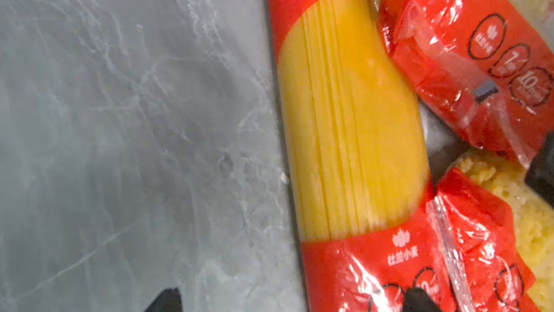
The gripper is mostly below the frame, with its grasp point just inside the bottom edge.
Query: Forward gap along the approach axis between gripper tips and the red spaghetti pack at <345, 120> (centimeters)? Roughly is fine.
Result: Approximately 8 centimeters
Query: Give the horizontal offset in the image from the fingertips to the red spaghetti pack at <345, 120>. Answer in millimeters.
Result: 25 millimeters right
